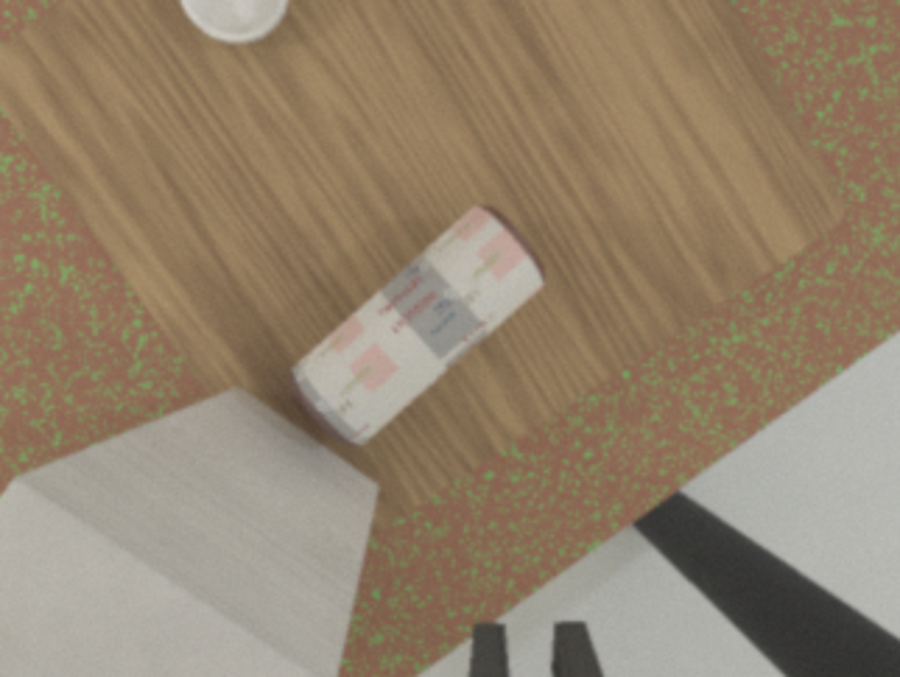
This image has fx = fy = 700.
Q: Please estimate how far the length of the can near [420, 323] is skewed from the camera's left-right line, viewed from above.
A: 41°.
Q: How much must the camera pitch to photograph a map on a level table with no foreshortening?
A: 3°.
